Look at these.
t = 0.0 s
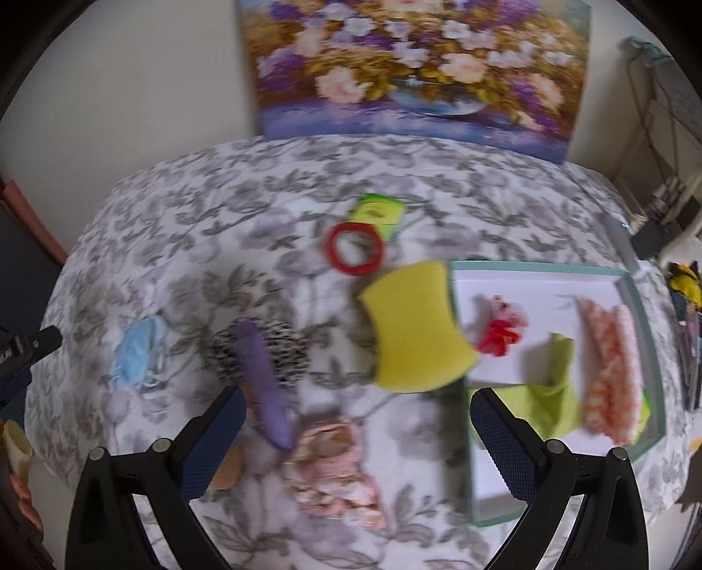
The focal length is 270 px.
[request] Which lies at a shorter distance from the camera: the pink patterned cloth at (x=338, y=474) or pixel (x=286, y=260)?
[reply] pink patterned cloth at (x=338, y=474)
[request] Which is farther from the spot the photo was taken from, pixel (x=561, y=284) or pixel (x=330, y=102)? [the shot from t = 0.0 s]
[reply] pixel (x=330, y=102)
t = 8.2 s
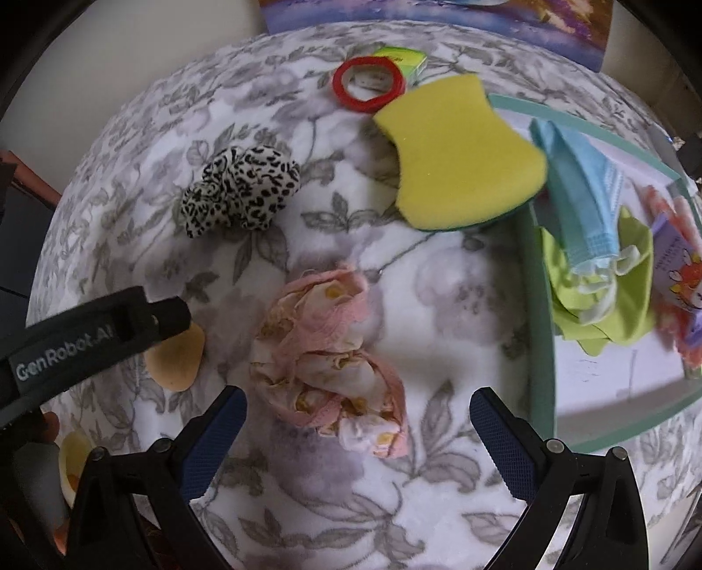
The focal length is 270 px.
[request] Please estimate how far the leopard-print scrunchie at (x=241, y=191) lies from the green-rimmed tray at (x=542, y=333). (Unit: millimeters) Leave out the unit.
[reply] 171
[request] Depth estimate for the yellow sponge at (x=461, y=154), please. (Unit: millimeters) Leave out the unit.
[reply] 107
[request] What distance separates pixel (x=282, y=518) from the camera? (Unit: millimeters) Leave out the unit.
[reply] 119
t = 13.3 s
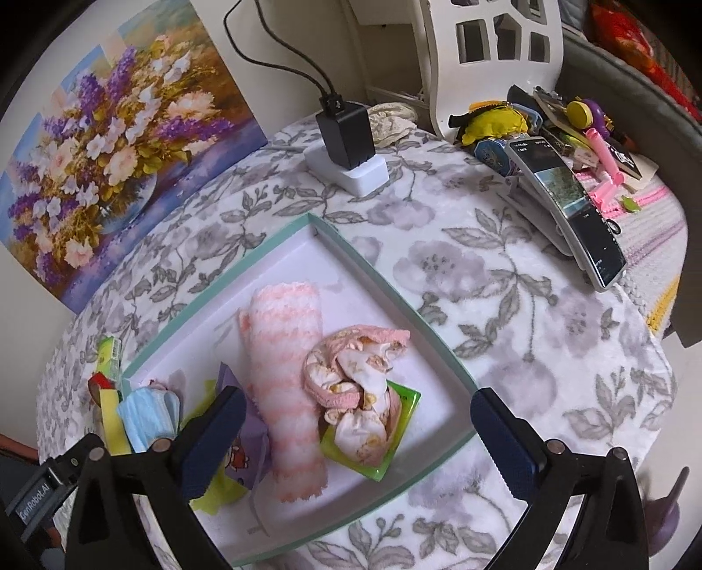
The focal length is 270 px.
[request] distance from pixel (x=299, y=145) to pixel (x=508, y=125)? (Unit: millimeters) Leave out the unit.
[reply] 313
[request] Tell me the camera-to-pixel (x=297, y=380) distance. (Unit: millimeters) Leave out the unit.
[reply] 161
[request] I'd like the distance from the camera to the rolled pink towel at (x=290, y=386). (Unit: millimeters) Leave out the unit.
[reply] 157
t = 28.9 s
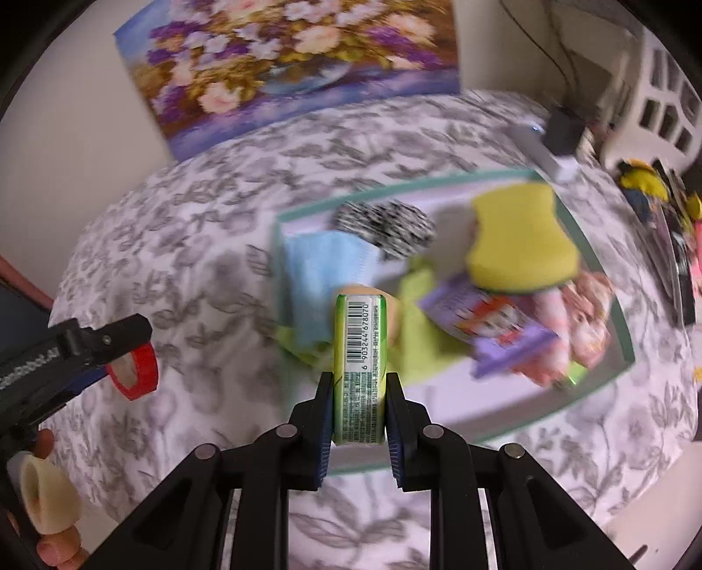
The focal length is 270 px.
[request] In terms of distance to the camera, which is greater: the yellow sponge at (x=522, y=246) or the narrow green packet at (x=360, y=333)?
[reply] yellow sponge
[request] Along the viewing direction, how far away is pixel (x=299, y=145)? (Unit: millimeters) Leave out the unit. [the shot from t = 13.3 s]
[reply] 372
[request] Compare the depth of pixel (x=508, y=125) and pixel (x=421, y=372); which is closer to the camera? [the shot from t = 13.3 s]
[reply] pixel (x=421, y=372)
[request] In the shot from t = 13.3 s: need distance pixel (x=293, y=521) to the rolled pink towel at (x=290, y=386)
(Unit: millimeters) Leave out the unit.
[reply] 117
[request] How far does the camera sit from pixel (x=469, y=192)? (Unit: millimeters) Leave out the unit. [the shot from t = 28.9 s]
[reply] 256
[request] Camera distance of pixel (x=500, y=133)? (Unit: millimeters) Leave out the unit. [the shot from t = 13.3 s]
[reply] 233
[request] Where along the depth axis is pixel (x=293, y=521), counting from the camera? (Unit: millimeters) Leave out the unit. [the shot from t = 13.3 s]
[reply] 157
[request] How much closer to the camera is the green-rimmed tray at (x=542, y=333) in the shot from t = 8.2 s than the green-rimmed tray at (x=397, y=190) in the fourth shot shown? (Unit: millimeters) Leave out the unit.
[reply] 139
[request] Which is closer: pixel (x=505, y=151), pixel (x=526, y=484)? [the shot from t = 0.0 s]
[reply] pixel (x=526, y=484)
